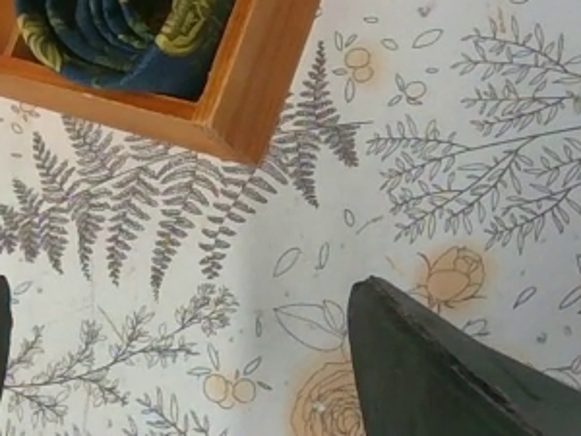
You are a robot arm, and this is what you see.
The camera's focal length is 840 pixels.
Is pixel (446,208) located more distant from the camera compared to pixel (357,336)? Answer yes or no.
Yes

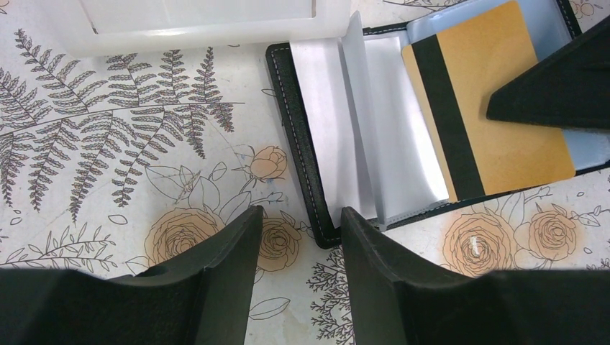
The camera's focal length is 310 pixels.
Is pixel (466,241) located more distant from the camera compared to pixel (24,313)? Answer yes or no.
Yes

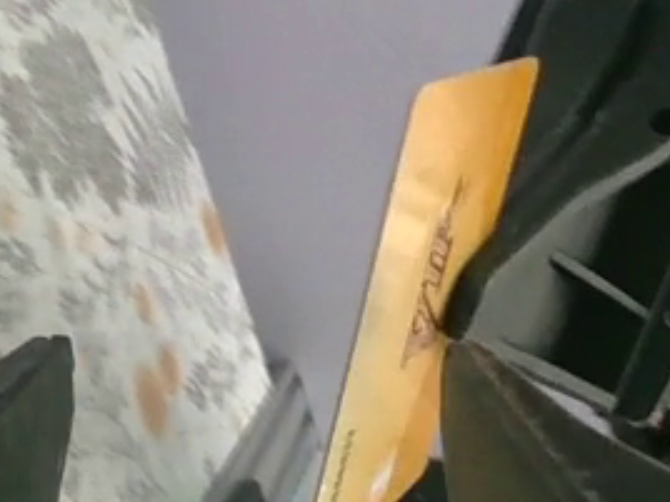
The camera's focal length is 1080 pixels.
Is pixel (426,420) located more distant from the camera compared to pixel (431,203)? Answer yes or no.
Yes

